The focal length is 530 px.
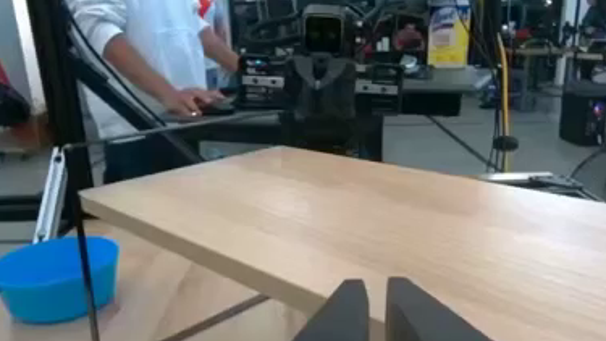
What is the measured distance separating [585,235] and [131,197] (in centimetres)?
27.6

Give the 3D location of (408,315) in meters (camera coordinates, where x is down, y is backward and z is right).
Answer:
(0.024, -0.084, 0.017)

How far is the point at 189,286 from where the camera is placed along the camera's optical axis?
21.36 inches

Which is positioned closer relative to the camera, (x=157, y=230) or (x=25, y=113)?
(x=157, y=230)

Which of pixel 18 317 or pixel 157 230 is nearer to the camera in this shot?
pixel 157 230

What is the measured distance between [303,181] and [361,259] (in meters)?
0.144

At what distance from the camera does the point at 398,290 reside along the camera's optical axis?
0.315 ft

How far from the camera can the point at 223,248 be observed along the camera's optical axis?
263 millimetres

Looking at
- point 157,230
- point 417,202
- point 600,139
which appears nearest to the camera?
point 157,230

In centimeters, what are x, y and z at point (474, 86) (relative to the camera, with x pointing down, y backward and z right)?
(-16.7, -104.5, 34.4)

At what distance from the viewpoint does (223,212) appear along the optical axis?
1.037 ft

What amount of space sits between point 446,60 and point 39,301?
122.2 cm

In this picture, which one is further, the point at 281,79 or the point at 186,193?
the point at 281,79

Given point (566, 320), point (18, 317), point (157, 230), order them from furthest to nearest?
1. point (18, 317)
2. point (157, 230)
3. point (566, 320)

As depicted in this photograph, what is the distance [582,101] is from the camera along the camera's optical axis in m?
5.061

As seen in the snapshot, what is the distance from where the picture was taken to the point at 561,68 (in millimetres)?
6009

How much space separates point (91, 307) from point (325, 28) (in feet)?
1.194

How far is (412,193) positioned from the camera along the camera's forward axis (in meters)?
0.351

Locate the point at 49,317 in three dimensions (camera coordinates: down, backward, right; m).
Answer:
(0.135, -0.480, -0.232)

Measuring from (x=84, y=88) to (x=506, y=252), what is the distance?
0.693m

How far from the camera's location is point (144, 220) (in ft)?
1.010

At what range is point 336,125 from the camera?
54.3cm

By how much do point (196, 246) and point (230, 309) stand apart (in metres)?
0.236
